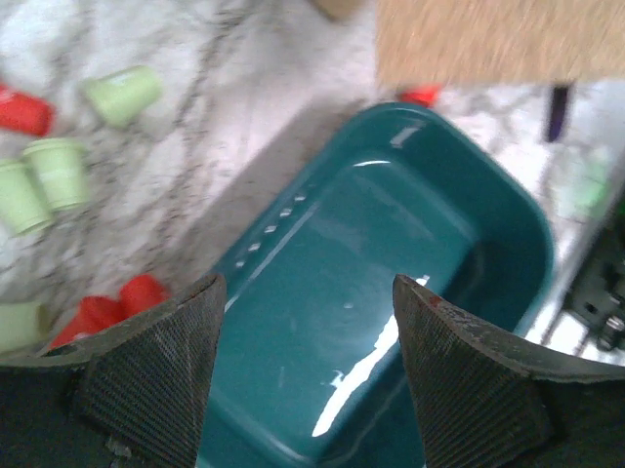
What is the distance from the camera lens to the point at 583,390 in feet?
0.156

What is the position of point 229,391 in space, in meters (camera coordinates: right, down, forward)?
(-0.056, 0.106, 0.257)

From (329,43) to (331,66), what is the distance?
0.81 inches

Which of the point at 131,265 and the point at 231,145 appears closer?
the point at 131,265

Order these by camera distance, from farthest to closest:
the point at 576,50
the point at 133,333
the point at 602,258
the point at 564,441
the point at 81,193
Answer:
1. the point at 602,258
2. the point at 81,193
3. the point at 576,50
4. the point at 133,333
5. the point at 564,441

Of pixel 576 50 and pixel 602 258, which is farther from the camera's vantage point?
pixel 602 258

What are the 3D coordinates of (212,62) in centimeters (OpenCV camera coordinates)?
(-7.7, -13.3, 29.2)

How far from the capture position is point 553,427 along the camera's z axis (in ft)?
0.187

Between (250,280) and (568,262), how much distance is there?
0.260 meters

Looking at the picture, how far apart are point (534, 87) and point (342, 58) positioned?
0.173 metres

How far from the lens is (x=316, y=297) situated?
27.6 centimetres

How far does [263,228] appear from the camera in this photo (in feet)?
0.714

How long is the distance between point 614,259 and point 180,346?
351 mm

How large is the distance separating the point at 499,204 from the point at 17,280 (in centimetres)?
32.9

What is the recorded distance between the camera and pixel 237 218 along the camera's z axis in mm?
278

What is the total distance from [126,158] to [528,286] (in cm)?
29.4

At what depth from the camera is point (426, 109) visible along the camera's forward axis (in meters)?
0.239

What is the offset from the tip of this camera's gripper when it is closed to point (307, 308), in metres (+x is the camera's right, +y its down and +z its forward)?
(0.003, 0.035, 0.124)

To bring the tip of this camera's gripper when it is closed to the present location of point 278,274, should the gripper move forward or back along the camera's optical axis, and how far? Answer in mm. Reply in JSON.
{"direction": "forward", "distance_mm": 124}

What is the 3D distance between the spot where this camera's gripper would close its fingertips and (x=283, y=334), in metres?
0.131

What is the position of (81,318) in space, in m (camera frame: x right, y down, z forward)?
(-0.137, 0.049, 0.224)

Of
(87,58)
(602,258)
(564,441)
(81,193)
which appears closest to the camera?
(564,441)

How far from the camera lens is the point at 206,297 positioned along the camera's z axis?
4.85 inches

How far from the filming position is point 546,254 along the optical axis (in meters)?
0.247

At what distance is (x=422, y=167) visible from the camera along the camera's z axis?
28.4 cm

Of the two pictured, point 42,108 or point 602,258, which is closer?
point 42,108

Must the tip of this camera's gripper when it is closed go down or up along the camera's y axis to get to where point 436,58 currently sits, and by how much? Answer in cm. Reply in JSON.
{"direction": "up", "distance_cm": 8.7}
